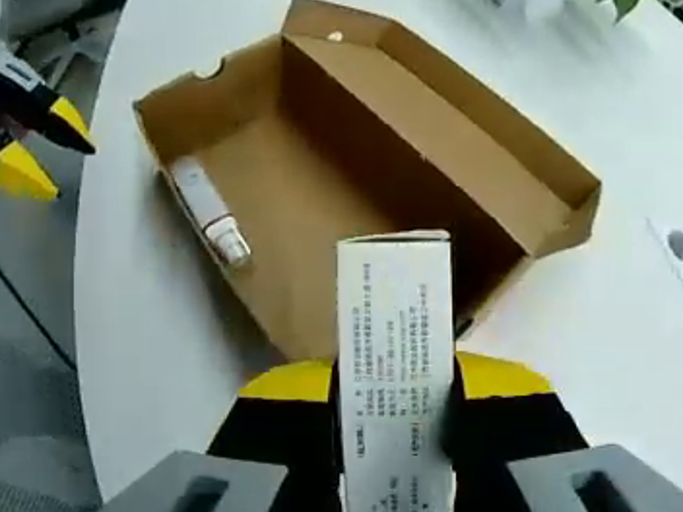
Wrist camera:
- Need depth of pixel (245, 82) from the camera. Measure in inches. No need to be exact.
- Roughly 14 in.
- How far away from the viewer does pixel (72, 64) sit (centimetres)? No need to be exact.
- Roughly 150 cm from the viewpoint.
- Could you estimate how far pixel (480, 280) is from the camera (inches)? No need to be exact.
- 11 in or so.
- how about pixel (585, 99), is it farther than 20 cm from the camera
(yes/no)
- yes
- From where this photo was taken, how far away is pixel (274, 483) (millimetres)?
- It's about 61 mm away.
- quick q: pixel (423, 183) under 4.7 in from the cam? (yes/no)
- no
